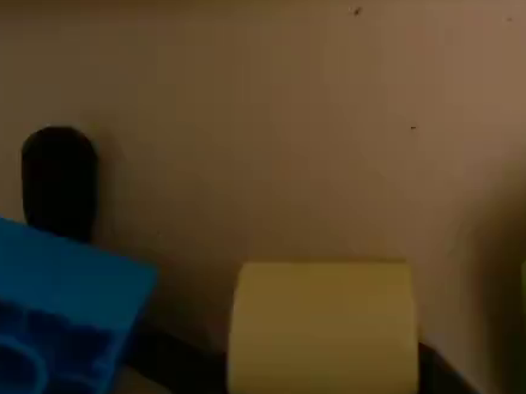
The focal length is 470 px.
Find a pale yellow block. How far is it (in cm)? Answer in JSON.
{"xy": [322, 345], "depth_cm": 7.8}
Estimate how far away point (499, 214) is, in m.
0.087
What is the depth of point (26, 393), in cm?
7.1
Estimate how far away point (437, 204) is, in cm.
8.7
